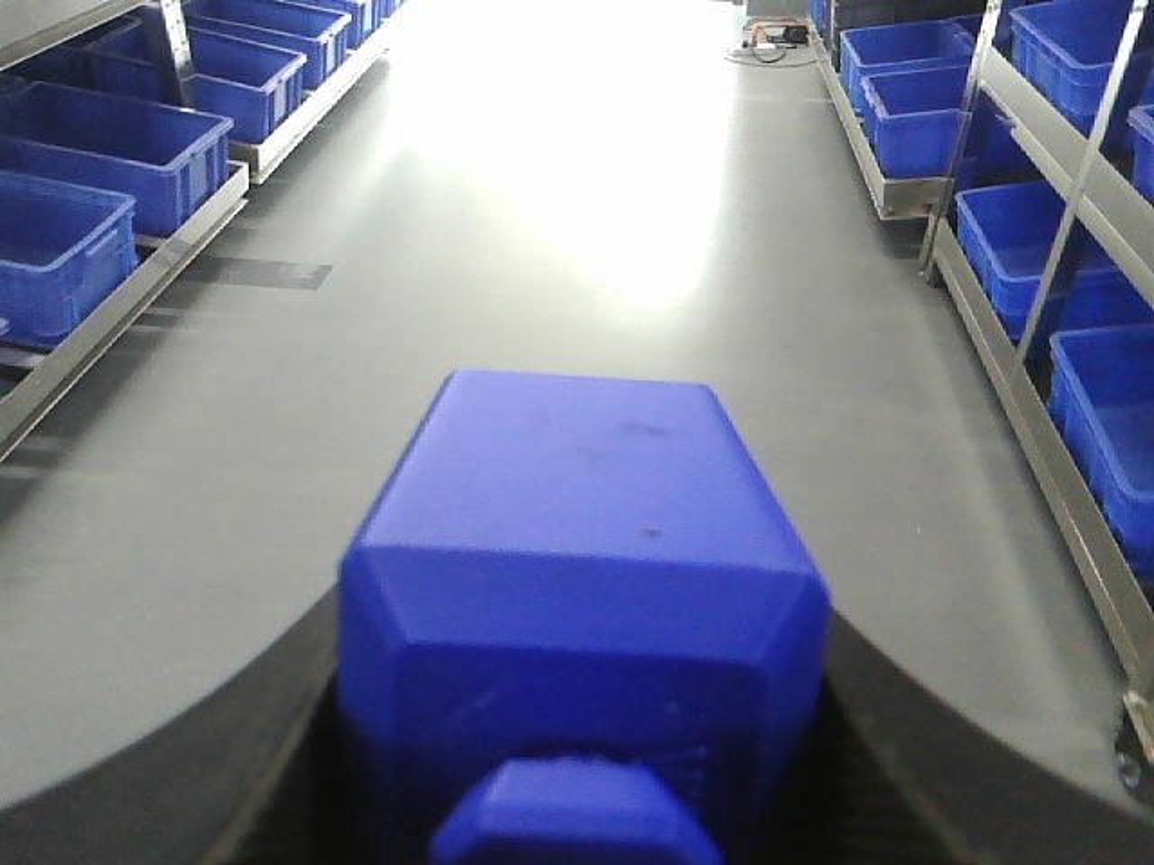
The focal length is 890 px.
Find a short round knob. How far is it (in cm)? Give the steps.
Location: (577, 811)
Edges: (453, 810), (689, 810)
Span in pixels = 689 - 453 = 236 px
Real span ≈ 1.9 cm
Distance from the camera = focal length * real span / span in pixels = 890 * 1.9 / 236 = 7.2 cm
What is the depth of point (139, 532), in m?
1.551
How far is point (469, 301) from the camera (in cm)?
220.7
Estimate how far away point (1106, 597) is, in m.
1.269
